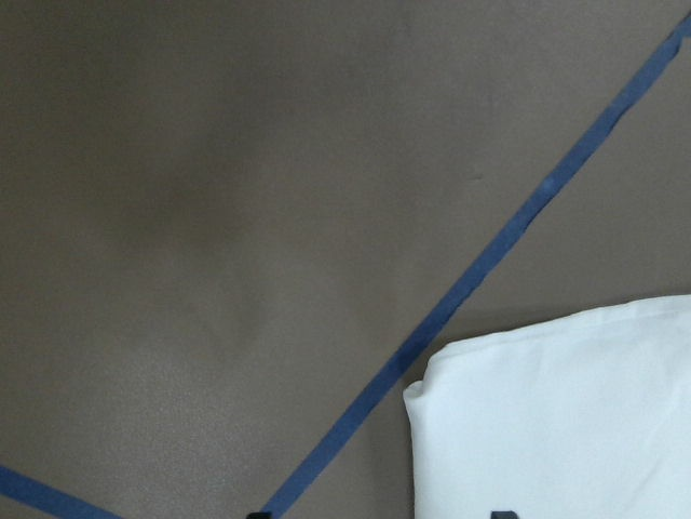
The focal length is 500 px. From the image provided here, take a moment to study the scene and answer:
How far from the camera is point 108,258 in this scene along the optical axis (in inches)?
6.51

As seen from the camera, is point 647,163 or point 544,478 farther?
point 544,478

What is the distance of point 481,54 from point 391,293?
95 millimetres

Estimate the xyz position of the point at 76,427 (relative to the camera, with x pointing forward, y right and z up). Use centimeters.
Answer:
(17.6, -9.5, -5.8)

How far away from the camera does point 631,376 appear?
0.245 meters

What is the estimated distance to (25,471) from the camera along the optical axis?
0.174m

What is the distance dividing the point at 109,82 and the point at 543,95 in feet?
0.511

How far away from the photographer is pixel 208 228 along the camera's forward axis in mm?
172

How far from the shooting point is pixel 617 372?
0.241 meters

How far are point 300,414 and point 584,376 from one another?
13.5cm

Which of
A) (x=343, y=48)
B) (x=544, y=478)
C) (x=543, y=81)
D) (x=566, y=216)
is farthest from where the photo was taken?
(x=544, y=478)

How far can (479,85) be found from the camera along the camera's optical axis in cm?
18.8

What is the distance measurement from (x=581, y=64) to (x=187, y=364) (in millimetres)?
190

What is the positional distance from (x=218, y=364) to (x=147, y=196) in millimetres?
66

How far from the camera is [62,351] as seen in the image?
0.168m

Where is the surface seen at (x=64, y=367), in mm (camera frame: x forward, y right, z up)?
(170, -96, -35)

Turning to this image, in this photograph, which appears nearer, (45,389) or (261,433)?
(45,389)

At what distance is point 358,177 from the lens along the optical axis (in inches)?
7.23

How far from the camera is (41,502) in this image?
0.579ft

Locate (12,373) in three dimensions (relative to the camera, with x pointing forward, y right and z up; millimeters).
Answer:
(165, -110, -37)

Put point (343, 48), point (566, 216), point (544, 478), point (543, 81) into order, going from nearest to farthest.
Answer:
point (343, 48)
point (543, 81)
point (566, 216)
point (544, 478)

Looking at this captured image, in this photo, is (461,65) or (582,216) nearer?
(461,65)

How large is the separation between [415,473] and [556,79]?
0.176 metres
